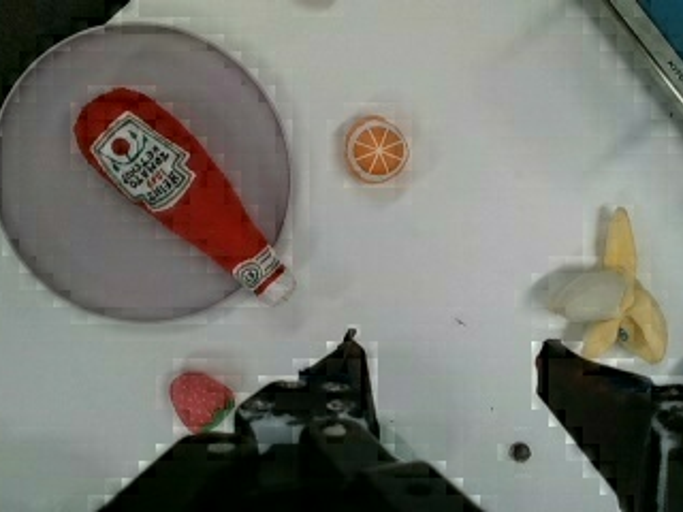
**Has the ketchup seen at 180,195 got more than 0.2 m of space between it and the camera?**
Yep.

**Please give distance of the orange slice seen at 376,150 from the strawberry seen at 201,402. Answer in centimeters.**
Approx. 25.3 cm.

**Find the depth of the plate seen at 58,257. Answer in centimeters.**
Approx. 53.5 cm.

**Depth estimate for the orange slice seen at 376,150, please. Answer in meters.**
Approx. 0.544 m.

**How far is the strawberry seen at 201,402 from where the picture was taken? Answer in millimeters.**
Approx. 542 mm.

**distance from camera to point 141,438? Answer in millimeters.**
Approx. 553 mm.

